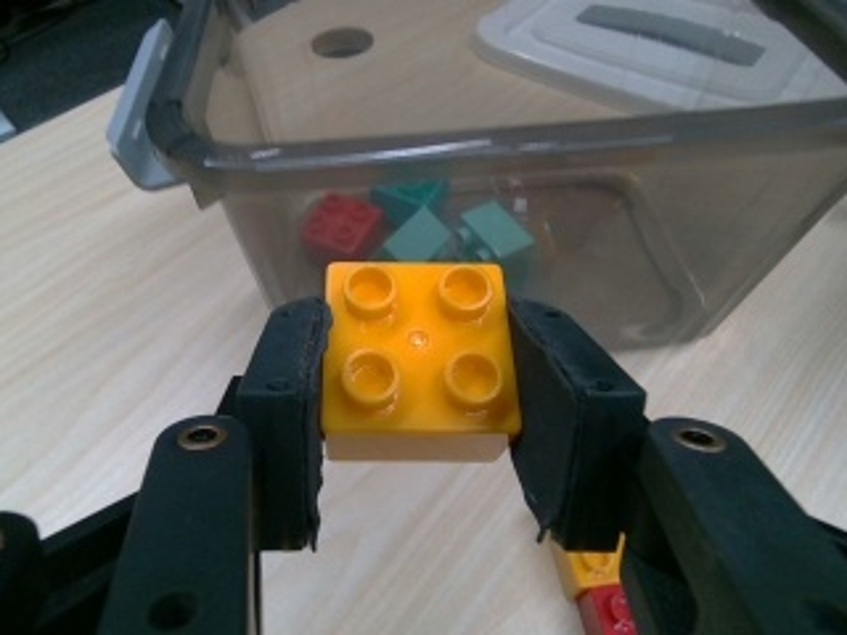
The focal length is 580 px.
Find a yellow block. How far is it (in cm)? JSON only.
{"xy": [416, 363], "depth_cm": 9.8}
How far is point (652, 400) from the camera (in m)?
0.241
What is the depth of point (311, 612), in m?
0.199
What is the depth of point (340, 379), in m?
0.095
